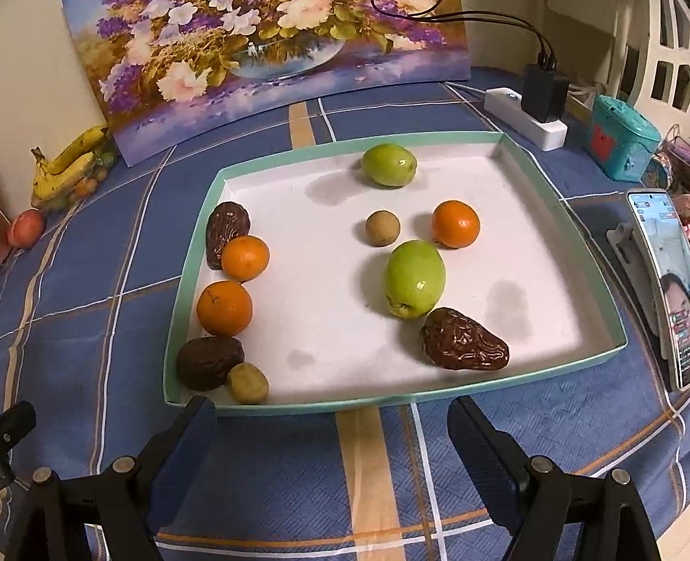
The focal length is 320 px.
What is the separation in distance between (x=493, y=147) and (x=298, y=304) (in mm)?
249

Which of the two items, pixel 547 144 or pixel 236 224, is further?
pixel 547 144

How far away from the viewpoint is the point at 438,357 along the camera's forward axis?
0.162m

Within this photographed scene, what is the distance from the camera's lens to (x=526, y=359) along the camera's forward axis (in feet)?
0.562

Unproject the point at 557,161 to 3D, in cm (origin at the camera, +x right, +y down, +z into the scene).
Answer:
(24.1, -14.2, 28.2)

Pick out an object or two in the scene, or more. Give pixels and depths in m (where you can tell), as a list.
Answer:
- flower painting (279, 34)
- dark wrinkled fruit (227, 231): 0.235 m
- small brown ball (382, 227): 0.221 m

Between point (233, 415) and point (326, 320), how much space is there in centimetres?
8.5

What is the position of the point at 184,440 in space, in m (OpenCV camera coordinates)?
(-0.046, 0.045, 0.074)

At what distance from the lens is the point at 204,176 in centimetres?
33.5

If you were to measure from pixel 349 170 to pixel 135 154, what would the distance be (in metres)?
0.387

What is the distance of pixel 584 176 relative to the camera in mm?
262

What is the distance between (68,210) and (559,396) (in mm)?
728

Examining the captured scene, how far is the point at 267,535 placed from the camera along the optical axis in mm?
130

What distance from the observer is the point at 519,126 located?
0.316m

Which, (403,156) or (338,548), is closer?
(338,548)

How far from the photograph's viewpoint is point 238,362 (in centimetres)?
18.2

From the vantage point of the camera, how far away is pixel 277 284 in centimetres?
22.9

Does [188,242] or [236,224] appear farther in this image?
[188,242]
